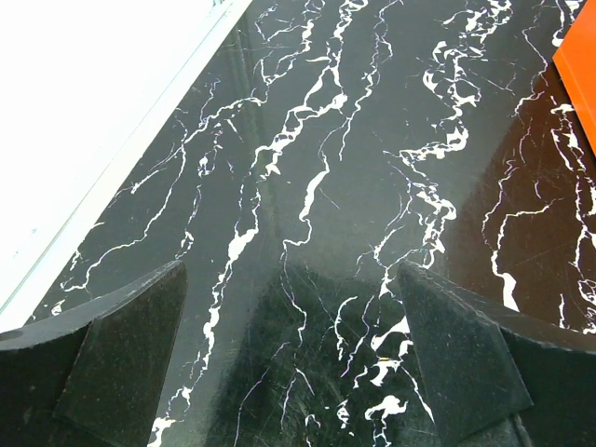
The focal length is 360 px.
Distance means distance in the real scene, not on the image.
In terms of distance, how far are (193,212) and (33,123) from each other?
15.3cm

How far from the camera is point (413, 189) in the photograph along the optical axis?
0.897 feet

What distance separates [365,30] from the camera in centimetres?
39.0

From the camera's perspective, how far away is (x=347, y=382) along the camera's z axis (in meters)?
0.204

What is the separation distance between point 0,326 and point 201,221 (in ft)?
0.472

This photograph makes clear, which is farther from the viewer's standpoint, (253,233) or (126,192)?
(126,192)

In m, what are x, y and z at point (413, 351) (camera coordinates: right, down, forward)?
(0.067, 0.073, 0.211)

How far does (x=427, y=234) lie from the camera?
9.94 inches

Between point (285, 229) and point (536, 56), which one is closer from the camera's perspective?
point (285, 229)

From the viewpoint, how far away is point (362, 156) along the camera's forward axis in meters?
0.293

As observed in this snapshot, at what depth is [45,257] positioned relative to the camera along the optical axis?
0.259 metres

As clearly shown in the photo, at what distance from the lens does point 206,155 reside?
0.994 feet

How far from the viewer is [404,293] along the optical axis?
0.146m

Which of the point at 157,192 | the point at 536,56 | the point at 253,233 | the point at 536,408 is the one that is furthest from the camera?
the point at 536,56

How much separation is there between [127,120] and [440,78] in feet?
0.970

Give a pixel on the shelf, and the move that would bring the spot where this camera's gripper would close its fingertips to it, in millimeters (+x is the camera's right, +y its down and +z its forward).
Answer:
(582, 74), offset (239, -147, 152)

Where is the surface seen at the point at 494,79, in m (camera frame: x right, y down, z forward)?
(0.182, -0.137, 0.336)

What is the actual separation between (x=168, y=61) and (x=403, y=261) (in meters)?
0.319
